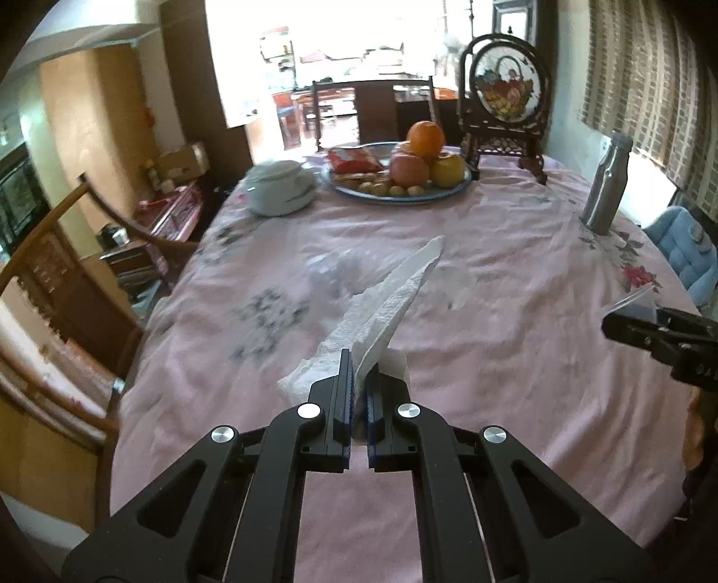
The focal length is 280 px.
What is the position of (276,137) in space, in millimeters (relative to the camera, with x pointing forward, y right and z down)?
(2630, -915, -1637)

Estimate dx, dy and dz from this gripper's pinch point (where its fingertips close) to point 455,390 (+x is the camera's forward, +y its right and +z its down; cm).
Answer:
(9.8, 8.8, 6.0)

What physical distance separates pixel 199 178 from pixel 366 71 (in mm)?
3622

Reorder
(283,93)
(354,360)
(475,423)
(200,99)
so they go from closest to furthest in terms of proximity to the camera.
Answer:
(354,360) < (475,423) < (200,99) < (283,93)

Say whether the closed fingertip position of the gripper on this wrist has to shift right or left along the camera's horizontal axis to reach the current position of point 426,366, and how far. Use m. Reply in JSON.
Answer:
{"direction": "right", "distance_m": 0.063}

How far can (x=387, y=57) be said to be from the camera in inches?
133.36

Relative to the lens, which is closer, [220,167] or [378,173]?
[378,173]

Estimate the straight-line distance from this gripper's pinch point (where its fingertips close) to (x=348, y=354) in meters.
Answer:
0.03

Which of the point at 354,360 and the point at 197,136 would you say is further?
the point at 197,136

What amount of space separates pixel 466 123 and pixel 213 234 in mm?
547

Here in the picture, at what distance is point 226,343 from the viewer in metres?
0.28

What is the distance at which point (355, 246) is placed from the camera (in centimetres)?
38.2

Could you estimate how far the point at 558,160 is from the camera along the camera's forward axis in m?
1.31

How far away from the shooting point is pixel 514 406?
209 mm

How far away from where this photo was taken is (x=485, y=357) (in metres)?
0.25

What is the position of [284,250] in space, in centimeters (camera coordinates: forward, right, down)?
(39.0, -11.0, -5.3)

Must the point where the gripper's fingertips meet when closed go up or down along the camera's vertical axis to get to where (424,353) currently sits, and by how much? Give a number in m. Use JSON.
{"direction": "down", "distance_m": 0.030}

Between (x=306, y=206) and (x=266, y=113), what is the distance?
2569 millimetres

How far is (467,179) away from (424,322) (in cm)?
35.5

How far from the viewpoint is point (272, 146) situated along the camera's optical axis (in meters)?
2.45

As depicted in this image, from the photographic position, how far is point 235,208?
1.554ft

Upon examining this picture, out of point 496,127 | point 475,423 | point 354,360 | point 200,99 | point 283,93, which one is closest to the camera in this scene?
point 354,360

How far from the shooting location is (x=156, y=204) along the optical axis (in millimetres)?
1445

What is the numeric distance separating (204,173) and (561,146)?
2569 millimetres

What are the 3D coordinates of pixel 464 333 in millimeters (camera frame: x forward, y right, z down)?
(271, 109, 49)

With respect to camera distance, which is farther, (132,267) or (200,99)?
(200,99)

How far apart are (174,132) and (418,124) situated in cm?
221.9
